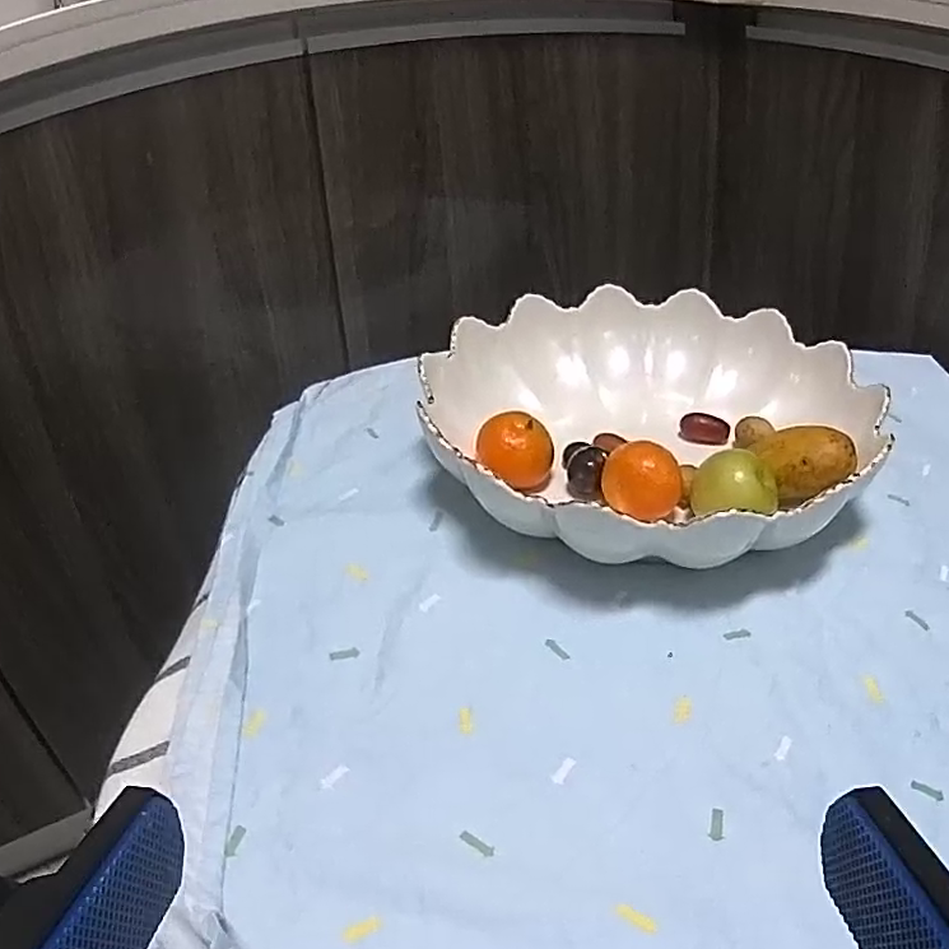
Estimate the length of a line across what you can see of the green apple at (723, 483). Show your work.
Actual size ≈ 4.4 cm
Opposite edges: (689, 486), (772, 481)
Size in pixels = sqrt((772 - 689)^2 + (486 - 481)^2) = 83 px
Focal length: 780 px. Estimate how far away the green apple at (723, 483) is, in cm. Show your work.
Distance from the camera = focal length * actual size / size in pixels = 780 * 4.4 / 83 = 41.3 cm
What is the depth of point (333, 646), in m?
0.369
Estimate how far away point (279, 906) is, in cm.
26.3
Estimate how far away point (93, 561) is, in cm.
60.0
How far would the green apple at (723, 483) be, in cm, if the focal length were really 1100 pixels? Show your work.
Distance from the camera = focal length * actual size / size in pixels = 1100 * 4.4 / 83 = 58.3 cm
